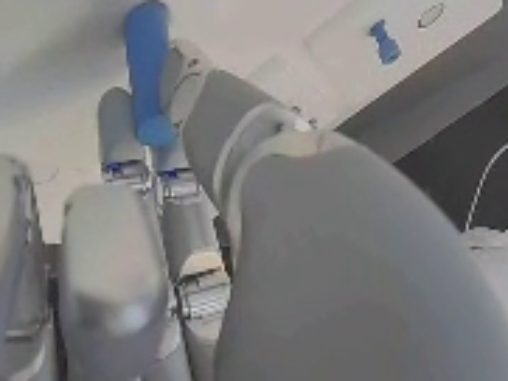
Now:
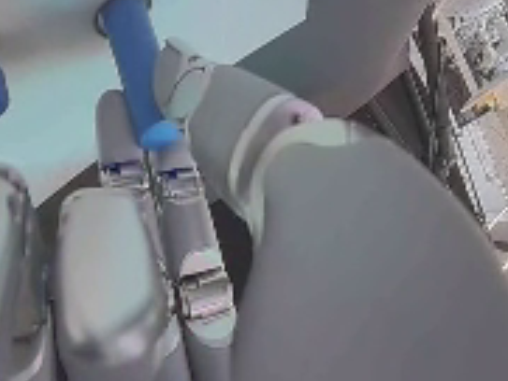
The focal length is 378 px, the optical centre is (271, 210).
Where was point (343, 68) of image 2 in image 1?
out of view
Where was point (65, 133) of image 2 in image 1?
[367, 80]
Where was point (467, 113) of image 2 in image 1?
out of view
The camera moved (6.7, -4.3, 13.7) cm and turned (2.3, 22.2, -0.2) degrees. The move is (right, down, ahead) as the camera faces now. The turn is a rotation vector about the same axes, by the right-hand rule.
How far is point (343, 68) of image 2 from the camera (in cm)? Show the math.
Same point in image 1: out of view, so can't triangulate
Depth ≈ 39.1 cm
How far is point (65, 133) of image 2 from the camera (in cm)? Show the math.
Same point in image 1: (367, 80)
Lens distortion: too large to triangulate
Depth ≈ 18.0 cm
